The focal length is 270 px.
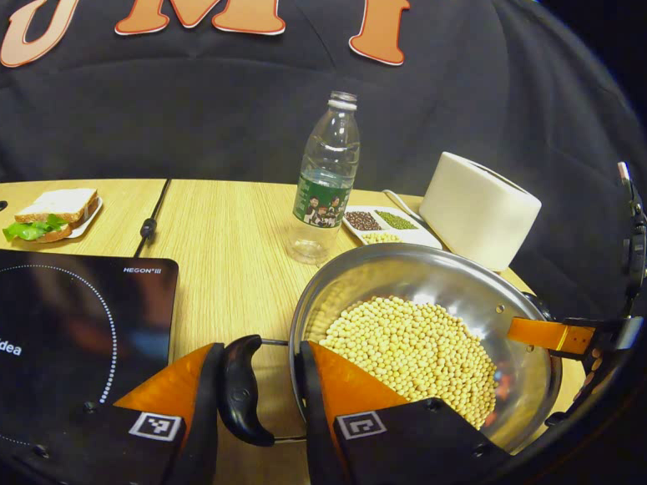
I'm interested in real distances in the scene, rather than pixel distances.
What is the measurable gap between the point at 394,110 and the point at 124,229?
649 mm

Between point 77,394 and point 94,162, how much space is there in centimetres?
58.9

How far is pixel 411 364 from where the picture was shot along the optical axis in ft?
0.582

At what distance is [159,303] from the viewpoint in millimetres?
156

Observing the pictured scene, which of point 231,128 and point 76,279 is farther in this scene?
point 231,128

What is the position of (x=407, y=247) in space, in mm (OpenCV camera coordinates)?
(77, 6, 233)

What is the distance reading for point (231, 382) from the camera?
9.5 cm

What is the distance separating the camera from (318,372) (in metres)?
0.107

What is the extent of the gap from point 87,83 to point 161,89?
7.34 inches

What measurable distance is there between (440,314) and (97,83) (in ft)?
2.367

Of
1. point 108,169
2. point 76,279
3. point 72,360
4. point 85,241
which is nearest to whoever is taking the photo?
point 72,360

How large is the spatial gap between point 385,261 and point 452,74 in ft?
2.378

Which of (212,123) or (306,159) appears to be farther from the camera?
(212,123)

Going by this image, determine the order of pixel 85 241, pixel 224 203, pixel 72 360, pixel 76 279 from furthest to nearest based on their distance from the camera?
1. pixel 224 203
2. pixel 85 241
3. pixel 76 279
4. pixel 72 360

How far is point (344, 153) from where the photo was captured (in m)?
0.235

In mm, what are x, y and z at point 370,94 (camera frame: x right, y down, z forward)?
(134, -387, 540)

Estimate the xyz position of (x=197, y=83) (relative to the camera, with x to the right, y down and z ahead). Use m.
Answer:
(-0.229, -0.363, 0.399)

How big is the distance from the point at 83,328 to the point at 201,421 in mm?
123

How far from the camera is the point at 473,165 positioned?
0.364 metres

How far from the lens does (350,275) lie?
204mm

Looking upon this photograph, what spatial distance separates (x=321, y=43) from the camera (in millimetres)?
426

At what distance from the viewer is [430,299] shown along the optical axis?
0.240m

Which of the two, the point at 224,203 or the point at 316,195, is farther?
the point at 224,203
